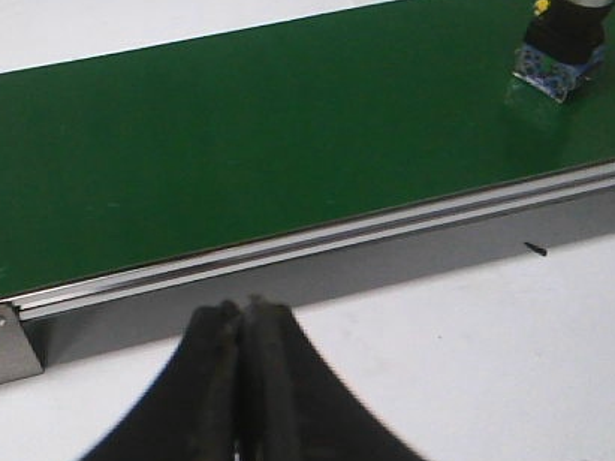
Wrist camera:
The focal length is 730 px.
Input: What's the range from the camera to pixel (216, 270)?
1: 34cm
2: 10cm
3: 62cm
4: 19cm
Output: 1
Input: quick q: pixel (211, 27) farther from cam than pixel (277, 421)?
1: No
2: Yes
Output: 2
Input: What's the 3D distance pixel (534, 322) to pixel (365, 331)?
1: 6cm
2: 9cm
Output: 2
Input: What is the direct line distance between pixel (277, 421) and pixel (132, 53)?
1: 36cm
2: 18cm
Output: 1
